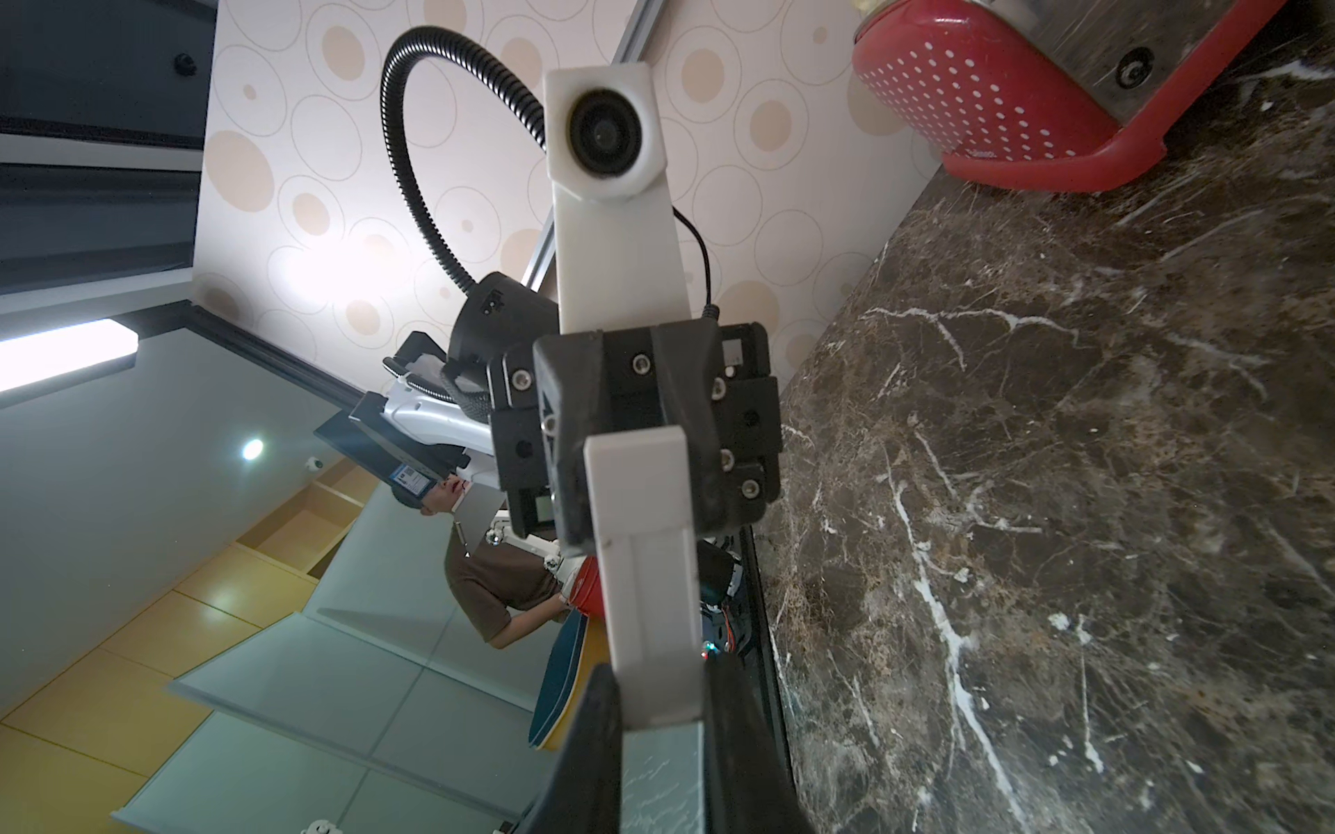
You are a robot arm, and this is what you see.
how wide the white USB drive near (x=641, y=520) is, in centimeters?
~1.8 centimeters

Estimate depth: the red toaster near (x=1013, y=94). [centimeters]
~30.8 centimeters

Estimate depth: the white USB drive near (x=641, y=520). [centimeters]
~8.5 centimeters

